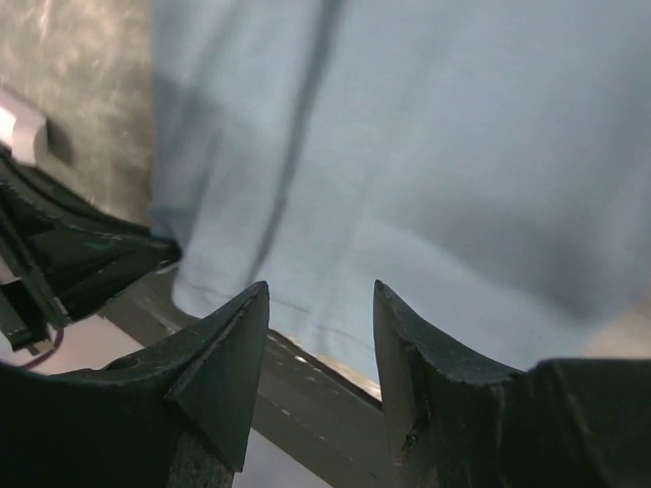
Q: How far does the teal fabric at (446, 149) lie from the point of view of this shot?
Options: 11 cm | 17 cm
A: 17 cm
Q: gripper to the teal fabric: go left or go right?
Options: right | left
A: right
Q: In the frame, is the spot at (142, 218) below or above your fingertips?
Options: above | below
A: above
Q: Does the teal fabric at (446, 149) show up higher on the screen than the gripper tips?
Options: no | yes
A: yes
